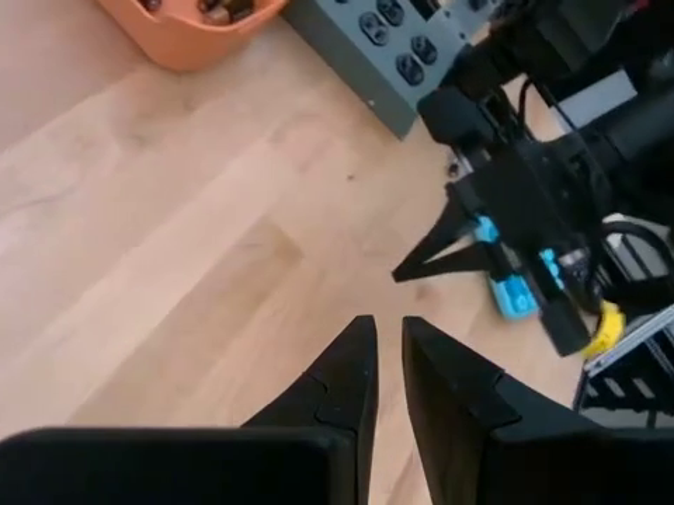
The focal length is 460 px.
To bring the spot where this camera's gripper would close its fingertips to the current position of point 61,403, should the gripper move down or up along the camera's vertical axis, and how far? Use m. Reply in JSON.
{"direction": "down", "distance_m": 0.069}

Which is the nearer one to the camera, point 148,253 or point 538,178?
point 538,178

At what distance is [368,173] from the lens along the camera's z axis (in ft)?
1.451

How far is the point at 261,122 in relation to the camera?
1.277ft

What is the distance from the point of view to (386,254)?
43.2 centimetres

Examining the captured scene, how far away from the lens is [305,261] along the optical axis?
38.3 cm

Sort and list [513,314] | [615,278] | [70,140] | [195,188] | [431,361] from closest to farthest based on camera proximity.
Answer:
[431,361], [70,140], [195,188], [513,314], [615,278]

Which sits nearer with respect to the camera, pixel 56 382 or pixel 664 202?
pixel 664 202

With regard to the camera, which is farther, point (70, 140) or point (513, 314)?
point (513, 314)

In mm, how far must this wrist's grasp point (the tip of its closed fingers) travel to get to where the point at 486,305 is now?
415

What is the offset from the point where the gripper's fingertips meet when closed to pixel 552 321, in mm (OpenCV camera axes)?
(112, 20, 149)

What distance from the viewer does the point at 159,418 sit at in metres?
0.297

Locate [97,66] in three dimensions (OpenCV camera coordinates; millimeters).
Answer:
(-169, -131, 325)

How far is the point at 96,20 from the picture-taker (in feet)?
1.087

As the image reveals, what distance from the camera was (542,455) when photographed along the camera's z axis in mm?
44

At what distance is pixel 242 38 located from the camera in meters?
0.346

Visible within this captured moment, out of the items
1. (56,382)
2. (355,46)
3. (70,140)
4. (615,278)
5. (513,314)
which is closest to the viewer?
(56,382)

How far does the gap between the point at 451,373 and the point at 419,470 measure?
373mm

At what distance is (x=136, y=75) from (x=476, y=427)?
36.0 centimetres

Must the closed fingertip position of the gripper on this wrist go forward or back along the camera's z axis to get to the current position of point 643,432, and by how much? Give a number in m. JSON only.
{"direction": "back", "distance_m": 0.075}

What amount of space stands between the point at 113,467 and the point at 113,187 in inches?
12.40

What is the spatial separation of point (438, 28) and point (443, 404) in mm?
532

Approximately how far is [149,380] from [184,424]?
38mm

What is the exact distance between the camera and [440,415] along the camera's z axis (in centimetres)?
7.6

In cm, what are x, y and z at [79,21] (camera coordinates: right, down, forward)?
(-18.1, -16.3, 32.4)

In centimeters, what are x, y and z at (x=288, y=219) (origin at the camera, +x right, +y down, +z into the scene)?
(-4.0, -2.7, 38.2)

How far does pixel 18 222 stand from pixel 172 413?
0.152 m
